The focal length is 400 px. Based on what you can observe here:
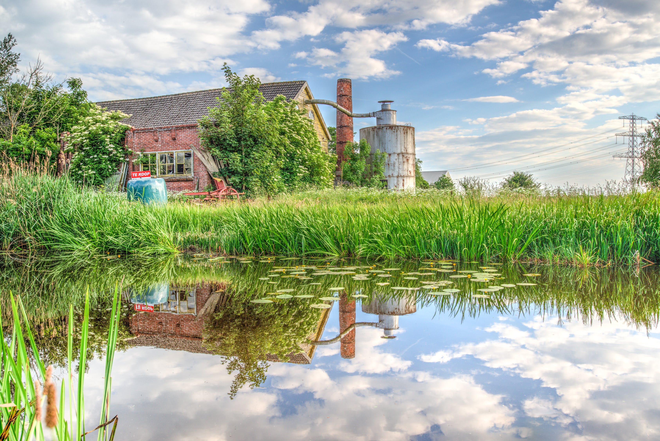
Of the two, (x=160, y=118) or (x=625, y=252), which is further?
(x=160, y=118)

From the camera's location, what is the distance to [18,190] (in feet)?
24.0

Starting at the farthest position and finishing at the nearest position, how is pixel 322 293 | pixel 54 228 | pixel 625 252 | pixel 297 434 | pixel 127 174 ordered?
1. pixel 127 174
2. pixel 54 228
3. pixel 625 252
4. pixel 322 293
5. pixel 297 434

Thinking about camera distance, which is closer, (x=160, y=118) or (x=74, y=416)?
(x=74, y=416)

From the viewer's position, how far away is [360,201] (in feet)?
38.3

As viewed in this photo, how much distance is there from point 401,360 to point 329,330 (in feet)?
2.05

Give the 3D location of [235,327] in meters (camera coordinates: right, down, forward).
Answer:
(-0.69, 0.77, 2.94)

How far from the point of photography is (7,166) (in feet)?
26.1

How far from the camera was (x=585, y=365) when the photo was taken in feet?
7.66

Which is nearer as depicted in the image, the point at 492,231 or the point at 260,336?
the point at 260,336

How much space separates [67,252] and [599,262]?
26.0 ft

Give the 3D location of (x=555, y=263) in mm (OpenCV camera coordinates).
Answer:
(3035, 579, 5453)

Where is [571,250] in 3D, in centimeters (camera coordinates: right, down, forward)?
(320, 40, 537)

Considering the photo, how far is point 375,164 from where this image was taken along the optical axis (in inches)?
789

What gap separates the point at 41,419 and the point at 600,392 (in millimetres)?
2330

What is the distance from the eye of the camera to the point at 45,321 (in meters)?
3.18

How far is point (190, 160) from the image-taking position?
17047 millimetres

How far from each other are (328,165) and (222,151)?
5.43 m

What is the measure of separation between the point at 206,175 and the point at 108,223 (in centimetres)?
985

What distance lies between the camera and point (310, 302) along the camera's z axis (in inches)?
140

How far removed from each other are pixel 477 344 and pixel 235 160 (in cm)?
1348

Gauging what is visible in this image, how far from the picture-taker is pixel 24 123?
18328mm

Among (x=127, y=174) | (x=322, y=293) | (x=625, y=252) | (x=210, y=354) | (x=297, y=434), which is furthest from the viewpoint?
(x=127, y=174)
